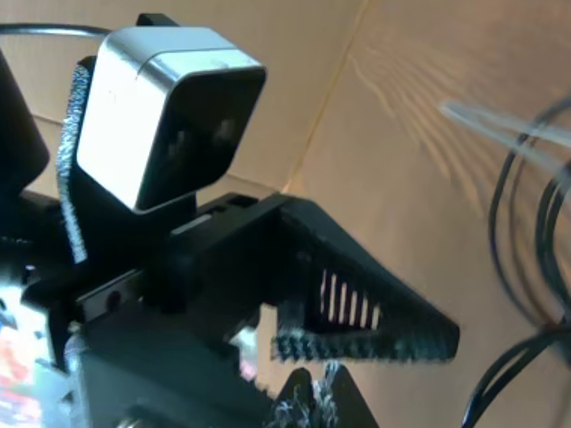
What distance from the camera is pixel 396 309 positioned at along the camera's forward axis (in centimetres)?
16.8

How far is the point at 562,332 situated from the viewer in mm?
239

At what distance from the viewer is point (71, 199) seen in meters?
0.147

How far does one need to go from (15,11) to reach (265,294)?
0.712m

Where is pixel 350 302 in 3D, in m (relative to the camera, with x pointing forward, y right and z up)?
(0.180, 0.024, -0.033)

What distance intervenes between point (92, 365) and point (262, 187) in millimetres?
784

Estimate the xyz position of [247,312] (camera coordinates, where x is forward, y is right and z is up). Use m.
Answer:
(0.185, -0.014, -0.038)

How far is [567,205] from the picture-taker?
26.4 cm

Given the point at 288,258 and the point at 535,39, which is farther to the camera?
the point at 535,39

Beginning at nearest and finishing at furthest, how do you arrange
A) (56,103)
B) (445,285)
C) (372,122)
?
(445,285) → (372,122) → (56,103)

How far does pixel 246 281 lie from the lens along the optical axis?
17.9 cm

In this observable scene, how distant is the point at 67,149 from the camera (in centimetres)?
14.3

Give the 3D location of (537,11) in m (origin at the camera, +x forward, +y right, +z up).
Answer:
(0.341, 0.177, 0.143)

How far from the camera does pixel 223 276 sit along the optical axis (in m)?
0.165

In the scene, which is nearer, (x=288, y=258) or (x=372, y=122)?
(x=288, y=258)

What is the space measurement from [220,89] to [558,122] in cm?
24.1

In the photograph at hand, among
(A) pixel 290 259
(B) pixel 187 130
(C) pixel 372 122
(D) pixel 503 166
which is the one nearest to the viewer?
(B) pixel 187 130

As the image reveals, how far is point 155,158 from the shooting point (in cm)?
12.7

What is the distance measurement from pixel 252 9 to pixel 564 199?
596mm

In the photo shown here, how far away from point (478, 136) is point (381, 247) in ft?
0.475

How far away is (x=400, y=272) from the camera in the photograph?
419mm

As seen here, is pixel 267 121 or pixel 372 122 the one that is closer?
pixel 372 122

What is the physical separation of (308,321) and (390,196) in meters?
0.309
